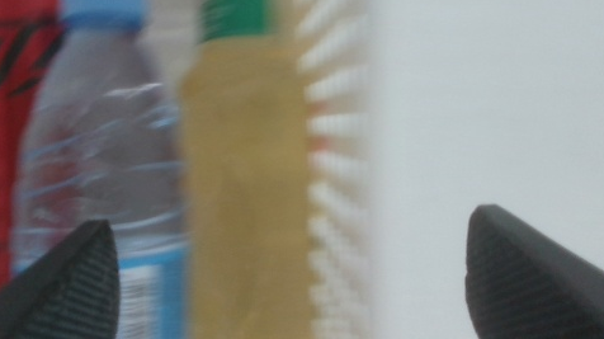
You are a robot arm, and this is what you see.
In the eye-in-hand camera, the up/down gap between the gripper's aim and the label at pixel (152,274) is 0.051 meters down.
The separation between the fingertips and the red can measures 0.179 meters.
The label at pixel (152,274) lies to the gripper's left.
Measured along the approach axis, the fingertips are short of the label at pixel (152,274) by 0.065 meters.
